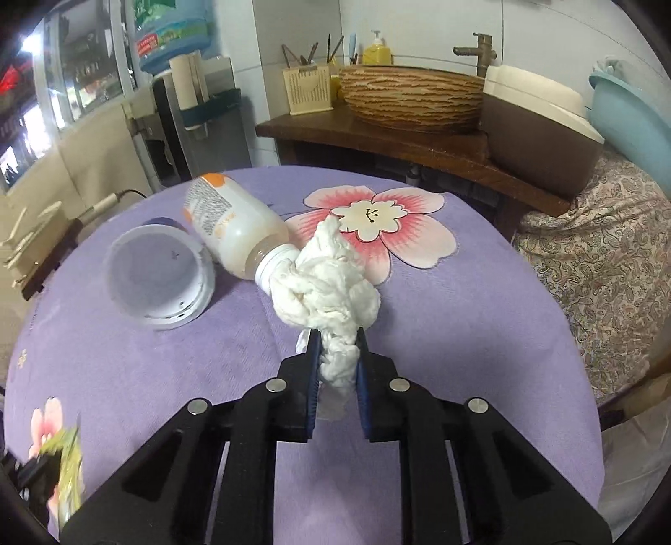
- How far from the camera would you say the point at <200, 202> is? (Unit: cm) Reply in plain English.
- The distance from the camera to the point at <200, 202> is 19.1 cm.
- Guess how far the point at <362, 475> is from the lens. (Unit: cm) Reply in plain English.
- The point at <362, 475> appears at a camera distance of 10.8 cm.
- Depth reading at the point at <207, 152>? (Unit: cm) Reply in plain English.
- Seen from the camera, the point at <207, 152> lies at a depth of 70.2 cm.
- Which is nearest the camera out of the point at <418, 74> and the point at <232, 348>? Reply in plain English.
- Checking the point at <418, 74> against the point at <232, 348>, the one with less depth is the point at <232, 348>.
